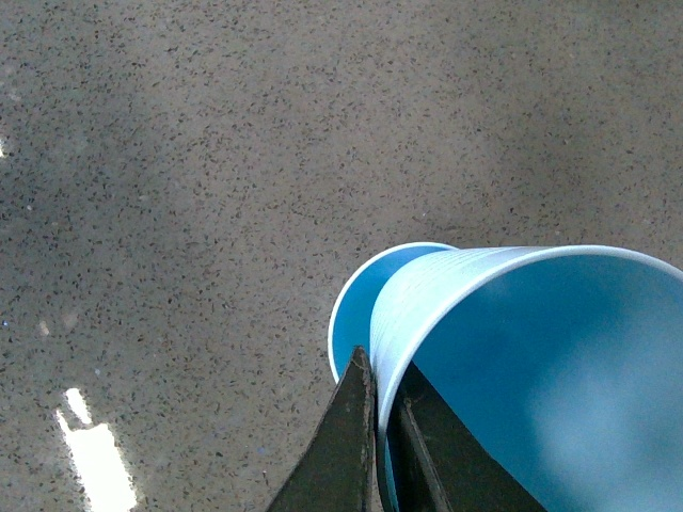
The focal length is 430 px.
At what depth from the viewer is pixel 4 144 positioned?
8.97 inches

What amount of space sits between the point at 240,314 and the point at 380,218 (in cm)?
9.7

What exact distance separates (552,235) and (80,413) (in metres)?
0.286

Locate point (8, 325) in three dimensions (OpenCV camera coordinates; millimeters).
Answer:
(-173, 34, 218)

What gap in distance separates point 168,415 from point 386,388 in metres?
0.186

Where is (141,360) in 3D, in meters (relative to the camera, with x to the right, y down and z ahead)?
(-0.106, 0.053, 0.225)

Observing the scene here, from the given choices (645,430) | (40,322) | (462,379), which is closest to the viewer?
(645,430)

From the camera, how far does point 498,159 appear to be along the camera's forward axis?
26.4 centimetres

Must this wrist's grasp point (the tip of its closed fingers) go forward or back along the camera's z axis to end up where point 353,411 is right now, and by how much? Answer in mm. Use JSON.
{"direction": "back", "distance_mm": 25}

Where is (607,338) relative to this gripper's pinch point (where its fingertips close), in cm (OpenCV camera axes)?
(6.6, -0.1, 1.7)

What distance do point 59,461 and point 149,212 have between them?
136 millimetres

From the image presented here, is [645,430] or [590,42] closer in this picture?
[645,430]

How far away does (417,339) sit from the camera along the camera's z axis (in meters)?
0.075

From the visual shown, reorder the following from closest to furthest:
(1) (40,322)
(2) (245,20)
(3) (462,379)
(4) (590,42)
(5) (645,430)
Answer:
(5) (645,430) < (3) (462,379) < (1) (40,322) < (2) (245,20) < (4) (590,42)

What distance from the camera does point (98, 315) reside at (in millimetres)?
224

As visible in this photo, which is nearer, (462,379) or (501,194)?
(462,379)

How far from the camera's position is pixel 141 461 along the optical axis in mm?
219

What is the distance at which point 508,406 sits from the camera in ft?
0.465

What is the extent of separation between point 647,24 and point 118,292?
1.255 ft

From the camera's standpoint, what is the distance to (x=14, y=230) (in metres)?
0.223

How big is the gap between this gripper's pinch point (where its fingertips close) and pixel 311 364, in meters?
0.141

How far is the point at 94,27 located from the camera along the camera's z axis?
0.241 metres

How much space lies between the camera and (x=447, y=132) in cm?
26.2

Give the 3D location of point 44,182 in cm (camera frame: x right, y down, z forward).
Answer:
(-16.1, -4.2, 22.8)

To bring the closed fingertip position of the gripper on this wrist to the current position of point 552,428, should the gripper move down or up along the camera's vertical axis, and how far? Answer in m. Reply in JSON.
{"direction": "down", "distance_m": 0.029}
